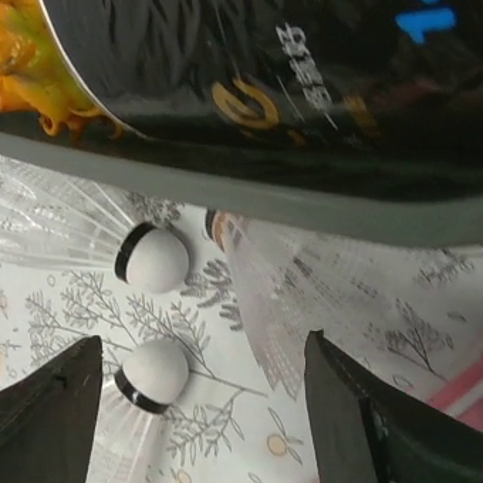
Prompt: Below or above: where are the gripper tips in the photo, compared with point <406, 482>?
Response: above

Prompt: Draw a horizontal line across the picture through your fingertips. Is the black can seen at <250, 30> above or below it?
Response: above

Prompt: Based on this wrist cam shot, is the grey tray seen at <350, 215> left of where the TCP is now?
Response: no

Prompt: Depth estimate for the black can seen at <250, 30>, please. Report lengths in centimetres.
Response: about 10 centimeters

